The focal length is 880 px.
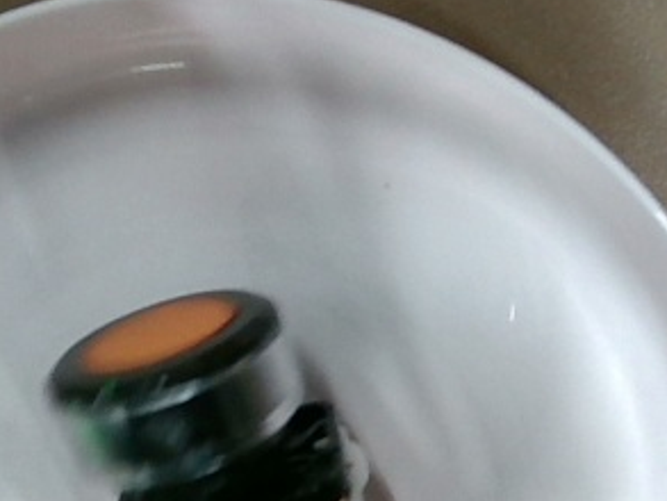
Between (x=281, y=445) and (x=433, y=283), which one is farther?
(x=433, y=283)

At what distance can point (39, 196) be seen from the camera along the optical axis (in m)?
0.15

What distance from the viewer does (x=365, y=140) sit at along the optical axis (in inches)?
5.68

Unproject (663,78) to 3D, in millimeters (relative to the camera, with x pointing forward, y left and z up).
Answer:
(141, -52, 27)

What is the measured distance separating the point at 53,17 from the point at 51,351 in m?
0.06

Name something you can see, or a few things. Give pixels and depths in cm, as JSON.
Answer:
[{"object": "plate", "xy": [529, 294], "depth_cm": 14.6}]

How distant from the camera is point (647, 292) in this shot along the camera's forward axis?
0.14 metres

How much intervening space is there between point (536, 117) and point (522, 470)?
63 millimetres

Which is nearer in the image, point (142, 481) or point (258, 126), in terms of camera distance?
point (142, 481)

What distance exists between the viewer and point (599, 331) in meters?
0.14

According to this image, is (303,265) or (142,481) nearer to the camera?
(142,481)

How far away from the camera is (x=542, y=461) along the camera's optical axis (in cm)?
15.2

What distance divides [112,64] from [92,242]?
32mm

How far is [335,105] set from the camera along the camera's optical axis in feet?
0.47

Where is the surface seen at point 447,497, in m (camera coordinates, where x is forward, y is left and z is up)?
(0.156, -0.020, -0.044)

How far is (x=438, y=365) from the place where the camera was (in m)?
0.15

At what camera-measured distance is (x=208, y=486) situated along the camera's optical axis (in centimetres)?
12.4
